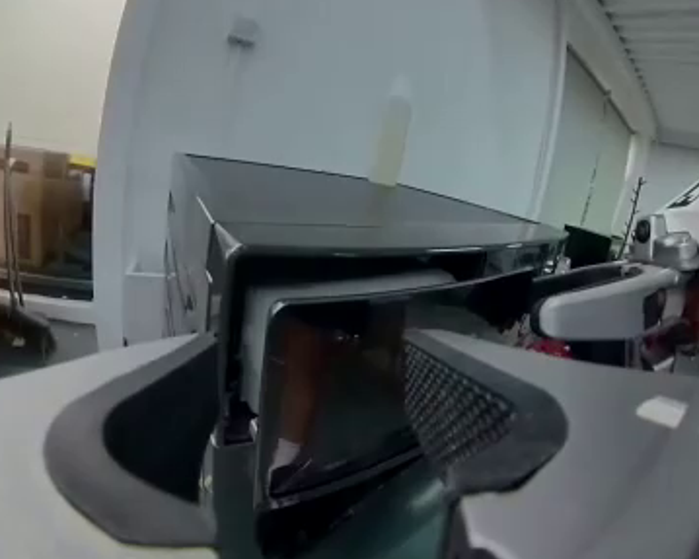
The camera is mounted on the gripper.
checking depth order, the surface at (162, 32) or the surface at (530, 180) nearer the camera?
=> the surface at (162, 32)
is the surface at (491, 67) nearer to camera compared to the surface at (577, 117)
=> yes
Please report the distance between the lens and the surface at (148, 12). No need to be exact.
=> roughly 48 centimetres
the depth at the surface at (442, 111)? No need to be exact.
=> roughly 112 centimetres
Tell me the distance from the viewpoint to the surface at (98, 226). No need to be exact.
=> roughly 70 centimetres
